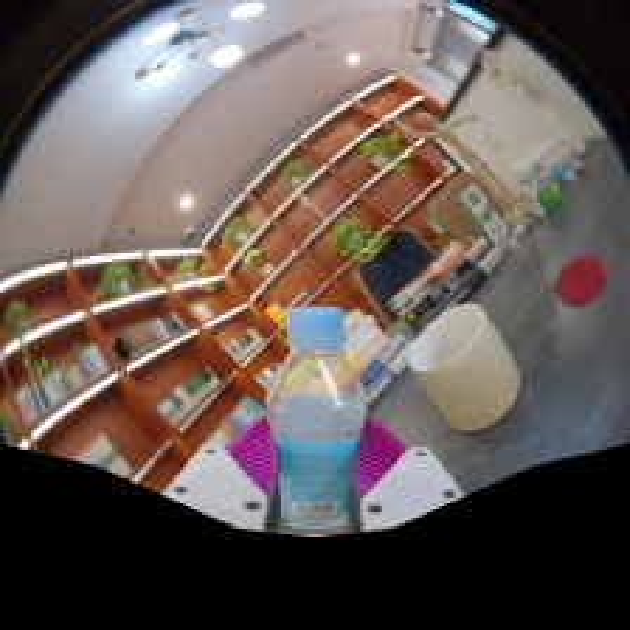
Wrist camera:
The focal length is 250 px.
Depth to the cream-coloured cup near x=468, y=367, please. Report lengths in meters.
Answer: 0.15 m.
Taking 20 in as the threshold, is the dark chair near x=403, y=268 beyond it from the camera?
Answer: Yes
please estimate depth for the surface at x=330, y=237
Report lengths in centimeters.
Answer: Estimated at 241 cm.
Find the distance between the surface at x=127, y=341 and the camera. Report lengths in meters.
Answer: The camera is 1.21 m from the surface at x=127, y=341.
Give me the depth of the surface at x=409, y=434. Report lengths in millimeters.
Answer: Approximately 233 mm.
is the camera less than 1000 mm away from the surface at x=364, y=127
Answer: No
